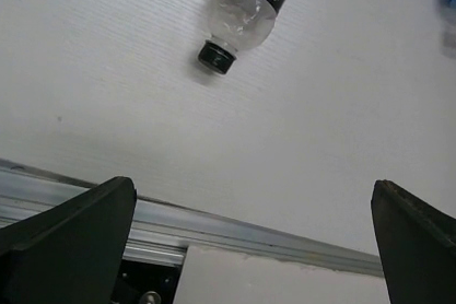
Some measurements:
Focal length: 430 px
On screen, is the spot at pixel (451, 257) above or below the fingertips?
below
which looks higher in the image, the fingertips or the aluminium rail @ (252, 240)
the fingertips
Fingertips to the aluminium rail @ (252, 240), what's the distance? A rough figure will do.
~31 cm
